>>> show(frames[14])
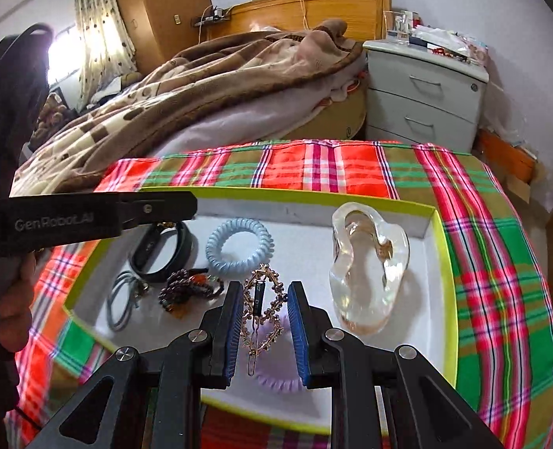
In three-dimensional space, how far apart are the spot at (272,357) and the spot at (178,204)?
Roughly 0.109 m in a straight line.
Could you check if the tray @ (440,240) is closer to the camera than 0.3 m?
yes
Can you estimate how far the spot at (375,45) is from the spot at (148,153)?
I'd say 0.701 m.
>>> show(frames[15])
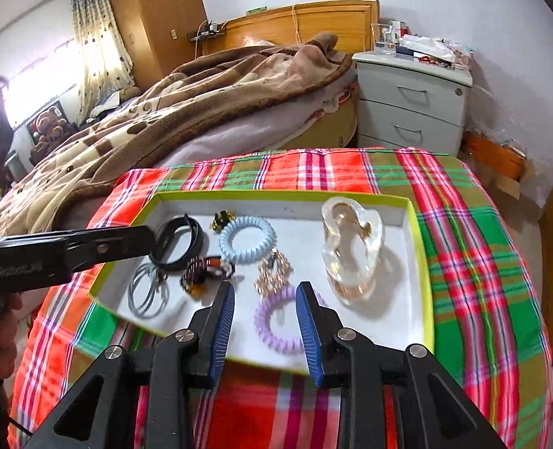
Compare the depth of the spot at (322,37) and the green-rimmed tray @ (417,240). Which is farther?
The spot at (322,37) is farther.
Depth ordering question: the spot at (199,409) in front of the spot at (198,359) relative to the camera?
no
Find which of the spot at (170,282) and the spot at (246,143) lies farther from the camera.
The farther one is the spot at (246,143).
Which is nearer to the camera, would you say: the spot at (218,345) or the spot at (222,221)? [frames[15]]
The spot at (218,345) is closer.
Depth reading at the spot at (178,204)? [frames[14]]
0.135 m or so.
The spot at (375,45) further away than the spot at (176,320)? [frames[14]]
yes
